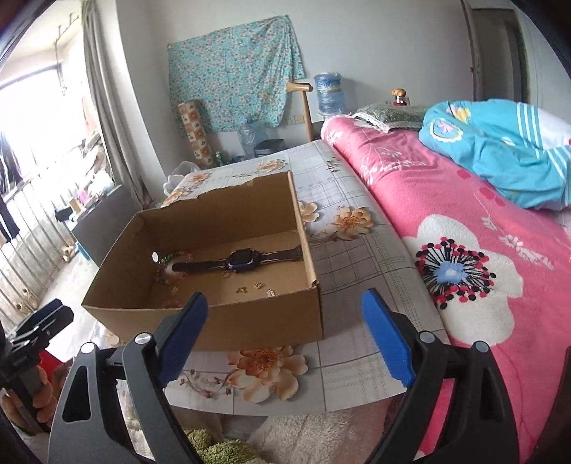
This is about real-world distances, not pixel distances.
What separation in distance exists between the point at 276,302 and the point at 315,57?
2.206m

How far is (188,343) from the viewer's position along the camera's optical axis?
81mm

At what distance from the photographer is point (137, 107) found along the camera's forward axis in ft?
4.166

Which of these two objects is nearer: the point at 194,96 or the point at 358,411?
the point at 358,411

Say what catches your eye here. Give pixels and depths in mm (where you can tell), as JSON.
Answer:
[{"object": "blue quilt", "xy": [507, 154]}, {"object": "pink floral blanket", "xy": [464, 228], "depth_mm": 256}]

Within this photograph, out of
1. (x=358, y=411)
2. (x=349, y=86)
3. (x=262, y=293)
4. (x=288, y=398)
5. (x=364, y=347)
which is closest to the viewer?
(x=358, y=411)

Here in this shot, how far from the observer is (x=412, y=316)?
7.93 inches

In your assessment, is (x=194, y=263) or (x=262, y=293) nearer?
(x=262, y=293)

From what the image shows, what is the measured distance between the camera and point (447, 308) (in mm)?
197

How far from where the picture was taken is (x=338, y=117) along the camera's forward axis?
32.73 inches

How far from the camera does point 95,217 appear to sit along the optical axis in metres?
1.142

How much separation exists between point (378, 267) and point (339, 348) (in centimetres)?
11.8

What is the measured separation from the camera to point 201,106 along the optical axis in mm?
1811

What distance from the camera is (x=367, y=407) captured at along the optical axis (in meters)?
0.158

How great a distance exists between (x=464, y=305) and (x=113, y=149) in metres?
2.190

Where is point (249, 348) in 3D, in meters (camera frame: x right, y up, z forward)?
(-0.039, -0.132, 0.232)

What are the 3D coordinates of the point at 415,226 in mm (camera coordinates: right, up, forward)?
(210, 16, 302)

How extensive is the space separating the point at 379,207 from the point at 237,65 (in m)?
2.048
